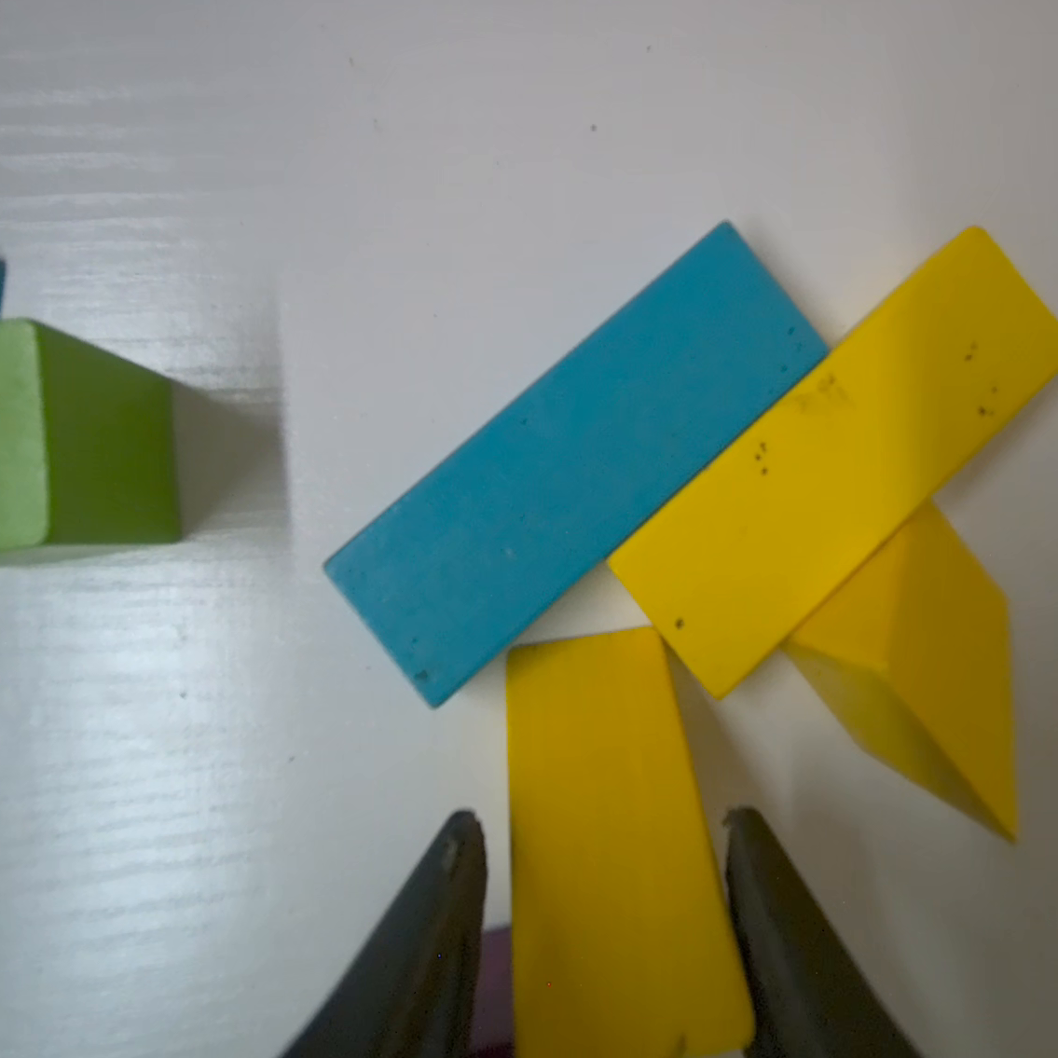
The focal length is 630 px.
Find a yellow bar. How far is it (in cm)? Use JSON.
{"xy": [628, 972], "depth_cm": 7.1}
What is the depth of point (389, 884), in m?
0.116
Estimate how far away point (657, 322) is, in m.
0.112
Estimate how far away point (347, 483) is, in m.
0.118
